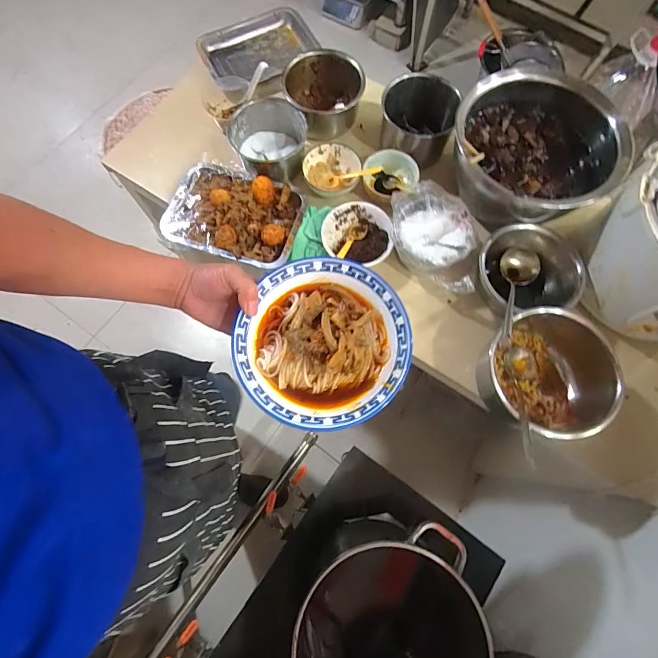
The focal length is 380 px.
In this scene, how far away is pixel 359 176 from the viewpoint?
749 millimetres

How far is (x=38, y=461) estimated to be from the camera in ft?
0.901

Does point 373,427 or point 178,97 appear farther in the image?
point 373,427

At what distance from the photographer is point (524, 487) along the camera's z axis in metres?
1.028

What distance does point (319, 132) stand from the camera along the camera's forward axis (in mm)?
816

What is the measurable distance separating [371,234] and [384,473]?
23.74 inches

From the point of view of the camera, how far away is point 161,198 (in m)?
0.799

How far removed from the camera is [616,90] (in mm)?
1430

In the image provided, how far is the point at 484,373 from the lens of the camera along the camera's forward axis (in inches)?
27.78

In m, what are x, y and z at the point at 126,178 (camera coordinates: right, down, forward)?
(-0.423, -0.316, 0.799)

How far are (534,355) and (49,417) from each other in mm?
701

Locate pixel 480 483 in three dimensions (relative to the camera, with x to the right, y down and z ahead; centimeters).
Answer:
(52.1, 53.1, 131.2)

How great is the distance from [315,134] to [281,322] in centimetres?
54.6

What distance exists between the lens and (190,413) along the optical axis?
493 millimetres

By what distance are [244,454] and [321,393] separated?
3.394ft

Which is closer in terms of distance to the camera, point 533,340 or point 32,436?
point 32,436

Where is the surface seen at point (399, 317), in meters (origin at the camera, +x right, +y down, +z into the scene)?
(0.081, -0.014, 0.437)

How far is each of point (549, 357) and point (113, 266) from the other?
2.287 feet

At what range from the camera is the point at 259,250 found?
734 mm

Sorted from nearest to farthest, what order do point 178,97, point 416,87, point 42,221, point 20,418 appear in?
point 20,418, point 42,221, point 416,87, point 178,97

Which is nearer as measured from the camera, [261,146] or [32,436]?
[32,436]

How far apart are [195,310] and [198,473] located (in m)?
0.194

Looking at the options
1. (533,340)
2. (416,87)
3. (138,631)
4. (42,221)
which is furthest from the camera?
(138,631)
